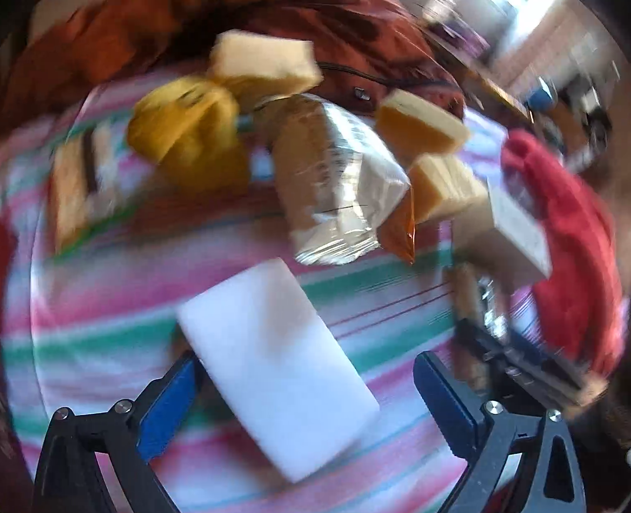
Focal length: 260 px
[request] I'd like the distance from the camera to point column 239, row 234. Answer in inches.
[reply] 5.4 inches
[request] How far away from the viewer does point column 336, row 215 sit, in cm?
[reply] 10.1 centimetres
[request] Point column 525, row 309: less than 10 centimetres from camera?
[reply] no
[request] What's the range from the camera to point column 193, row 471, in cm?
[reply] 8.0 centimetres
